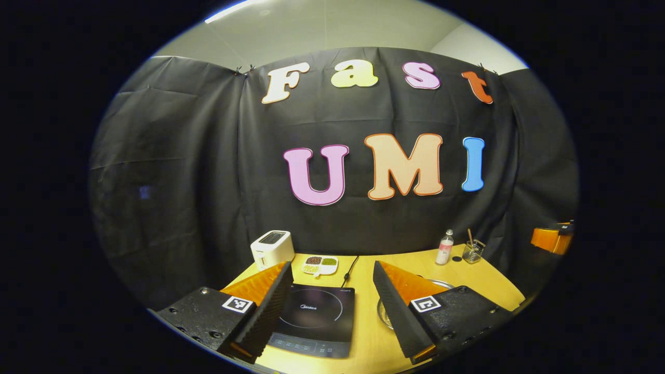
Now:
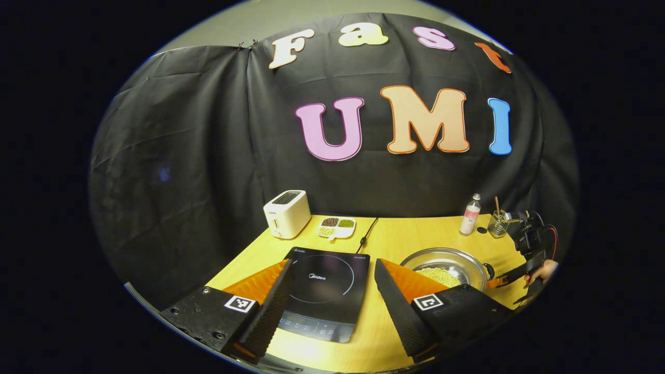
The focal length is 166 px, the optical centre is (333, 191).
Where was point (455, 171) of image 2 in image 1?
[430, 210]
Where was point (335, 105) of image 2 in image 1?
[322, 151]
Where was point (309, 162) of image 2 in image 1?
[294, 205]
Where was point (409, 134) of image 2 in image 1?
[388, 181]
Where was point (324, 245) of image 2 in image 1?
[310, 281]
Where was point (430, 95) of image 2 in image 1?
[409, 142]
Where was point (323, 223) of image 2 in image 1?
[307, 261]
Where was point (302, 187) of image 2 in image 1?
[287, 228]
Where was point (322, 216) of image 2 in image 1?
[305, 255]
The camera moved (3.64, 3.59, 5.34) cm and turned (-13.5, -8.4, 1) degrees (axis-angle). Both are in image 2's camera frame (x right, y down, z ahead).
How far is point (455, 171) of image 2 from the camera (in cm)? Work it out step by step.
Same point in image 1: (430, 210)
Lens distortion: too large to triangulate
Estimated depth ≈ 53.0 cm
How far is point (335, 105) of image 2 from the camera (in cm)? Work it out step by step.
Same point in image 1: (322, 151)
Lens distortion: too large to triangulate
Estimated depth ≈ 57.0 cm
